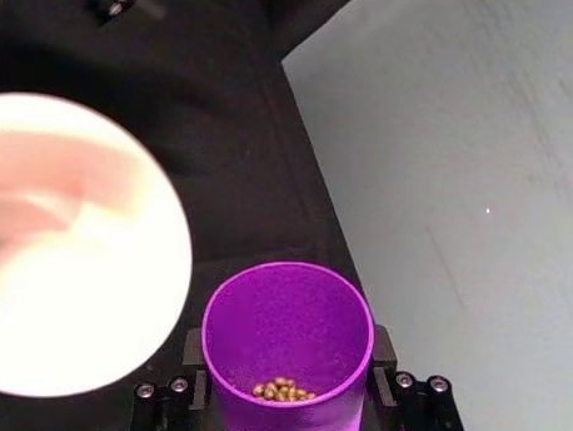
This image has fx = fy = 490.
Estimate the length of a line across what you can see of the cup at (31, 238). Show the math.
Real span ~ 12.8 cm
Edge pixels: (31, 94), (31, 395)
Span in the image = 395 - 94 = 301 px
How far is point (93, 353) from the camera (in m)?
0.231
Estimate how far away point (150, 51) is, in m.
0.417
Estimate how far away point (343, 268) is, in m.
0.455
